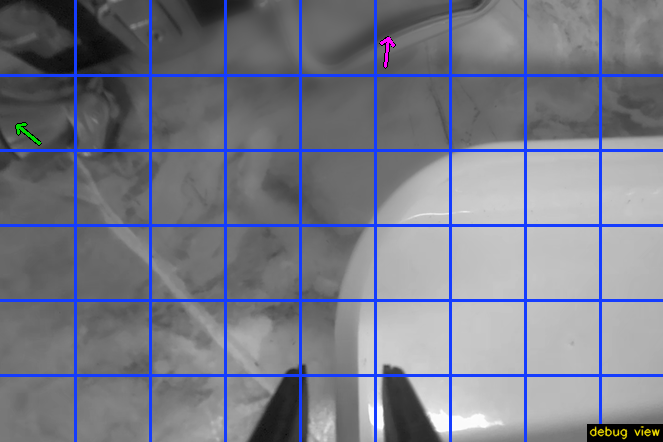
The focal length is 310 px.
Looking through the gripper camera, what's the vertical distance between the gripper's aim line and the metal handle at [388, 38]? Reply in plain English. Roughly 8.8 centimetres up.
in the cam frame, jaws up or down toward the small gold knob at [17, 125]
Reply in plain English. Up.
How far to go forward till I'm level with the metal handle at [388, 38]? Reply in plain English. Roughly 9.9 centimetres ahead of the tips.
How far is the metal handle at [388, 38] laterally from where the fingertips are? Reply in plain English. Looks like 2.0 centimetres right.
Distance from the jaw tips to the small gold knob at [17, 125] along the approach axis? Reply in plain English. I'd say 5.1 centimetres.
